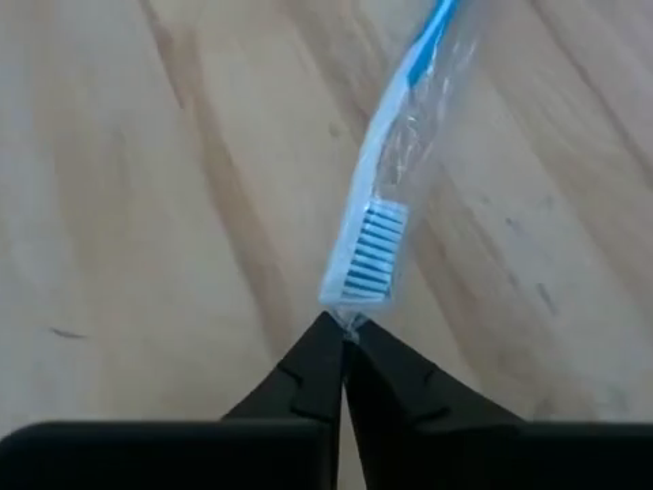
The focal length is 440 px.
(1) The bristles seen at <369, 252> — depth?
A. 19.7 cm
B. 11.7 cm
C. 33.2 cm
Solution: B
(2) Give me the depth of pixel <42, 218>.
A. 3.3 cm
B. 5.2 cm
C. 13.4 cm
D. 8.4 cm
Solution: C
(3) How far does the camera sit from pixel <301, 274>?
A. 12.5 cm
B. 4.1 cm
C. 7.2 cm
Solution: A
